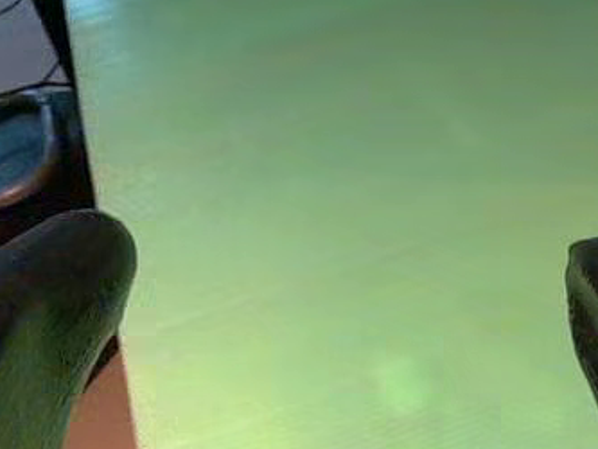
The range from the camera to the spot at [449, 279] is 325 millimeters.
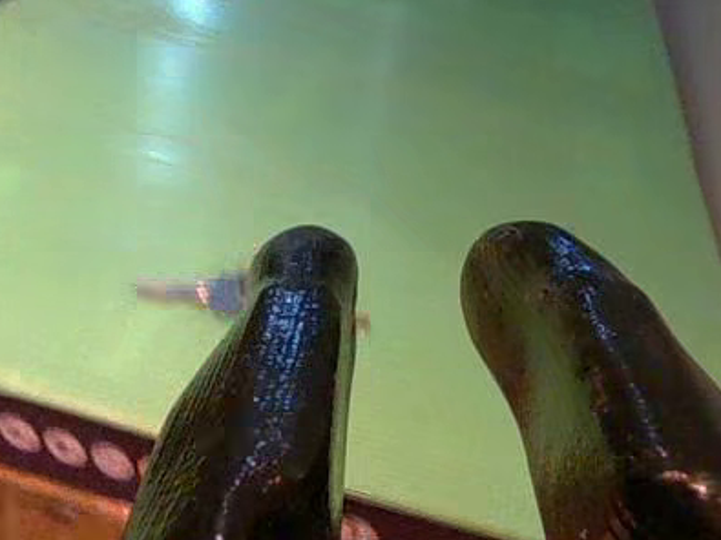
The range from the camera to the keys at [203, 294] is 303 millimeters.
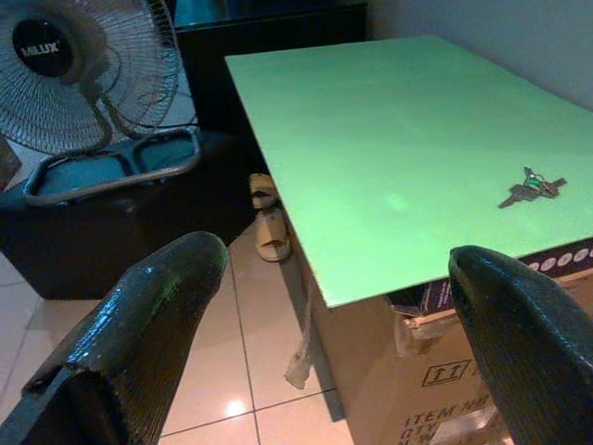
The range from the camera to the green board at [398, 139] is 469 millimeters.
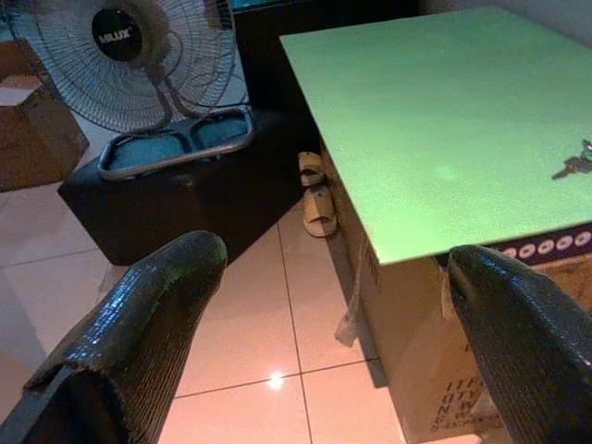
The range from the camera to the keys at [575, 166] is 380 millimeters.
